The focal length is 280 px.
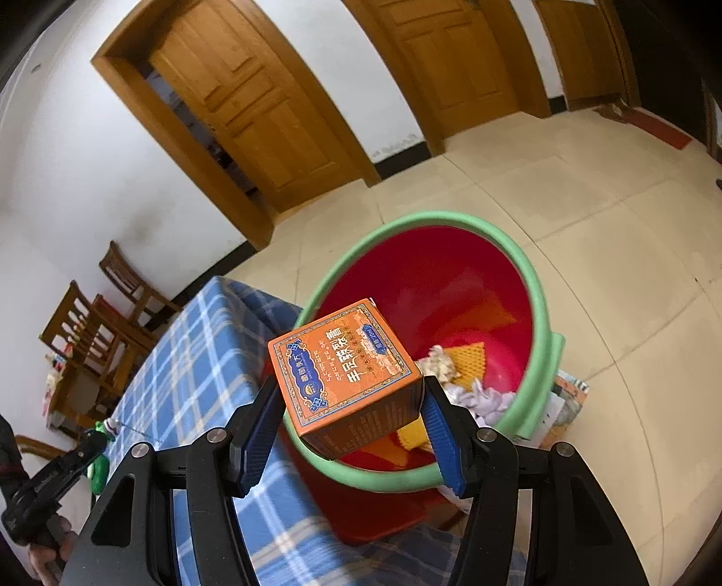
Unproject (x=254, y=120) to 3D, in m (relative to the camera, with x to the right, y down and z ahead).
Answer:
(-0.673, -1.264, 1.472)

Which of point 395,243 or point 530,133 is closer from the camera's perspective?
point 395,243

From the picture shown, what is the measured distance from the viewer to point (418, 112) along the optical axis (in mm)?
1276

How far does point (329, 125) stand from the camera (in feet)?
4.810

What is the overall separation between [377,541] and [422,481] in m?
0.128

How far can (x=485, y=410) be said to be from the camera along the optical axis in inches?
12.79

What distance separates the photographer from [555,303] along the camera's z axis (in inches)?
25.41

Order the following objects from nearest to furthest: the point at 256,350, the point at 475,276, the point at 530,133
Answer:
the point at 475,276 → the point at 256,350 → the point at 530,133

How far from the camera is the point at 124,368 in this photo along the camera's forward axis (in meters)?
1.145

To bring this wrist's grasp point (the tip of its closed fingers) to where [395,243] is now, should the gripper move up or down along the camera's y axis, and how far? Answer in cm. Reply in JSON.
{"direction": "up", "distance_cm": 10.6}

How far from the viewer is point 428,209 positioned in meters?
1.197

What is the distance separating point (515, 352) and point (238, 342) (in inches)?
14.01

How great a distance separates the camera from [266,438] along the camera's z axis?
0.084 m

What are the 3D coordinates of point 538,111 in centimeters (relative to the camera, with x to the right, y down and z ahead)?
(123.4, -132.6, 121.1)

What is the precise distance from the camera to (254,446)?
0.072 metres

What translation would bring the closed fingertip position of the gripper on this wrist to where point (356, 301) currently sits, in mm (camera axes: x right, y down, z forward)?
(0, -45, 200)

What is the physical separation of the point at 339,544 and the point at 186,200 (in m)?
1.987

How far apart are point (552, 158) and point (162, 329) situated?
10.363ft

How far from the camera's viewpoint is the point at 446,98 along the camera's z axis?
1354mm

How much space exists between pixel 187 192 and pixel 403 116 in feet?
4.671

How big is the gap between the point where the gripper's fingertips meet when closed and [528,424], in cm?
11.5

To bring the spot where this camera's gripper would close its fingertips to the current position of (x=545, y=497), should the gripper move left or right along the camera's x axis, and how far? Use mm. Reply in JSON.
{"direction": "right", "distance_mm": 50}

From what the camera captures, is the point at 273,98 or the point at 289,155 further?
the point at 289,155

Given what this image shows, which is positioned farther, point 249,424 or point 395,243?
point 395,243

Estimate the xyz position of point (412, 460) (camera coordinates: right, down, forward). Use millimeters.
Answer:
(76, 204, 328)

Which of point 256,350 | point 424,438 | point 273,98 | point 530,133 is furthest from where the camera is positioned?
point 273,98

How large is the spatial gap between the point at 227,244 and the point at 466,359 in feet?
6.184
